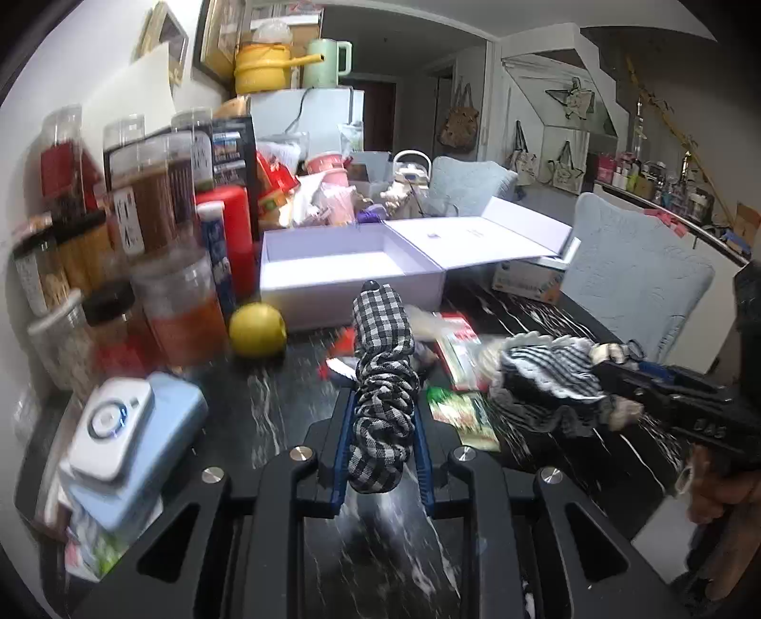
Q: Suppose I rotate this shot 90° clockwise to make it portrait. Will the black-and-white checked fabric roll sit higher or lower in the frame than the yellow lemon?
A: lower
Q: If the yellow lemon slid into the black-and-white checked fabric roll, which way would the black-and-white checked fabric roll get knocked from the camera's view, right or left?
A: right
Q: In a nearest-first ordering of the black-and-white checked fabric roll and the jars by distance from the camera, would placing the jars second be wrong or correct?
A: correct
